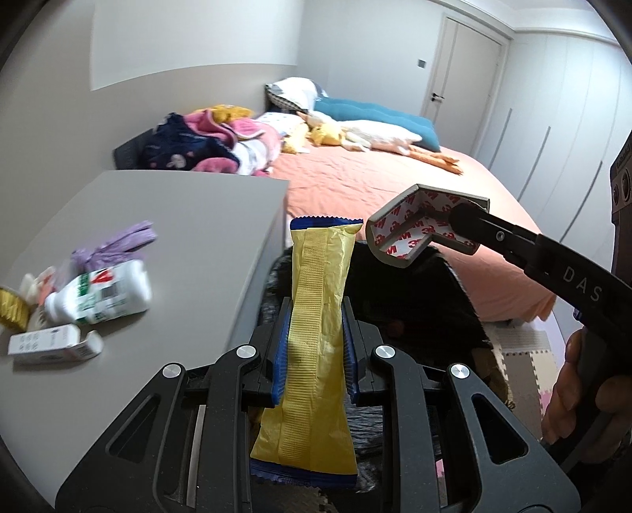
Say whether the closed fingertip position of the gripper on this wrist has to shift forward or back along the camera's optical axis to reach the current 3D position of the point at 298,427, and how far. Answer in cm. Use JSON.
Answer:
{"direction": "back", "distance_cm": 5.0}

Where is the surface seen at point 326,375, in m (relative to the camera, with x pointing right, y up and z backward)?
(0.003, -0.051, -0.092)

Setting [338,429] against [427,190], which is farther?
[427,190]

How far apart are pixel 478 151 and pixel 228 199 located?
3394mm

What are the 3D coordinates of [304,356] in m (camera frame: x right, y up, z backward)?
(-0.005, -0.044, -0.096)

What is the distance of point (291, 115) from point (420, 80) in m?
1.872

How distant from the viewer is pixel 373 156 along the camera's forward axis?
134.1cm

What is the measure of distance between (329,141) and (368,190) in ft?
1.745

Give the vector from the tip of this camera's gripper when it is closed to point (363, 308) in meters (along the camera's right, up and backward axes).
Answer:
(0.110, -0.099, -0.430)

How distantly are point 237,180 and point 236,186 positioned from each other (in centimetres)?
2.0

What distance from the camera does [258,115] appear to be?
58.44 inches

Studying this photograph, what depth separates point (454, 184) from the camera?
4.053 feet

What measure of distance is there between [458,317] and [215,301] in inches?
15.45

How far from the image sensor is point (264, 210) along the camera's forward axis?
345 millimetres

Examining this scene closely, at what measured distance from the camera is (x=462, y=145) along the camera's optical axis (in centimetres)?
258.6

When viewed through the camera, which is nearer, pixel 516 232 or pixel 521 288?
pixel 516 232

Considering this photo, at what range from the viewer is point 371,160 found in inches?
50.61

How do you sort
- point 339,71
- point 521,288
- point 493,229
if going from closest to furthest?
1. point 493,229
2. point 521,288
3. point 339,71

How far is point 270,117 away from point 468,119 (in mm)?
2551

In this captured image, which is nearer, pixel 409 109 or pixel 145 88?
pixel 145 88

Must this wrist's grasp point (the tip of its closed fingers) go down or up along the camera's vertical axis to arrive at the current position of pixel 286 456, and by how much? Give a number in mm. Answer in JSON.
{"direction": "down", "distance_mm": 50}

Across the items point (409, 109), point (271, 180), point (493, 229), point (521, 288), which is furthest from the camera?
point (409, 109)

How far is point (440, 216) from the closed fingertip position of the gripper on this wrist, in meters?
0.101

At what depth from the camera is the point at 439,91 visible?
2.192 m

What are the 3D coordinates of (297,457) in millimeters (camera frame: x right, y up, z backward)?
(-8, -85, -74)

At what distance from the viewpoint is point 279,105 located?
1577 mm

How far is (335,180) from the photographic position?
105.9cm
